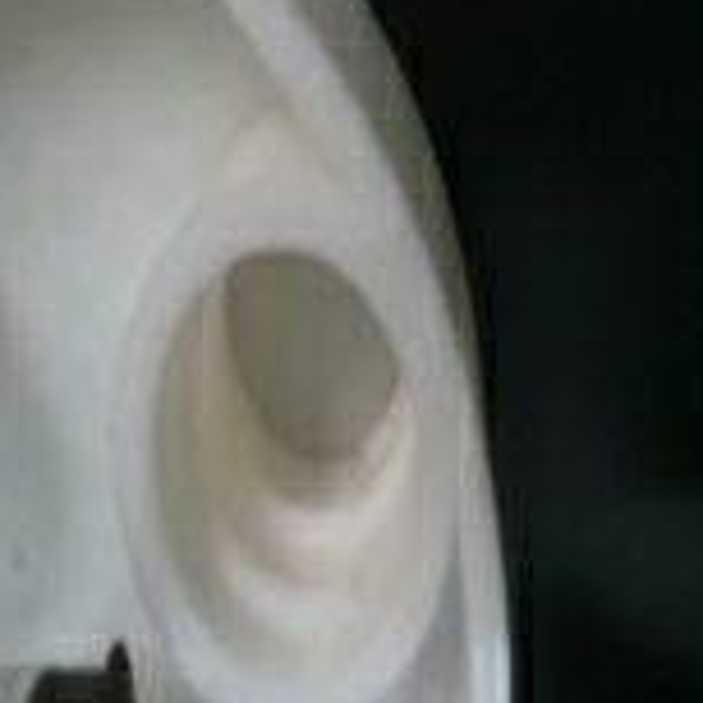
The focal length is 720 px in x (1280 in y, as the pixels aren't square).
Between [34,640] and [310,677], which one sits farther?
[34,640]

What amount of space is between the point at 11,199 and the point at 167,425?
0.030m

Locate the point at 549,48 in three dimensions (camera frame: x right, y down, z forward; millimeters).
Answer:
(24, -21, 88)

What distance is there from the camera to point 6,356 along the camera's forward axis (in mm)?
93

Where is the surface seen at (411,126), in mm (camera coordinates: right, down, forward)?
(7, -16, 89)

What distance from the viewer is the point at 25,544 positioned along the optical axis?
99 mm

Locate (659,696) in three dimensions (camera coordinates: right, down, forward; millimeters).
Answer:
(45, 29, 105)

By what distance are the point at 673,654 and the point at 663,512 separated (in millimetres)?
13

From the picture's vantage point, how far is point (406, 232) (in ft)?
0.215

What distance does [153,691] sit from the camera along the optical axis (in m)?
0.102

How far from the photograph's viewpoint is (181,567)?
7.5 centimetres

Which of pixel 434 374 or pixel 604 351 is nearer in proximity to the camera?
pixel 434 374

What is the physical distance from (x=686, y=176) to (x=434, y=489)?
0.043m

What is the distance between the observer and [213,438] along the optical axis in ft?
0.282

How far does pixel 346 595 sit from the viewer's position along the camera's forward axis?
0.080m

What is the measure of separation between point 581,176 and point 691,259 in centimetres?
1.6

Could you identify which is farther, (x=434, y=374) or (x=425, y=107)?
(x=425, y=107)

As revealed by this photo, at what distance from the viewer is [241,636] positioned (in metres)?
0.077

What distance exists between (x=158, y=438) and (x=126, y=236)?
0.022m

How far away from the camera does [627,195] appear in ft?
0.297

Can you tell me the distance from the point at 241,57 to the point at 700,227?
5.8 centimetres
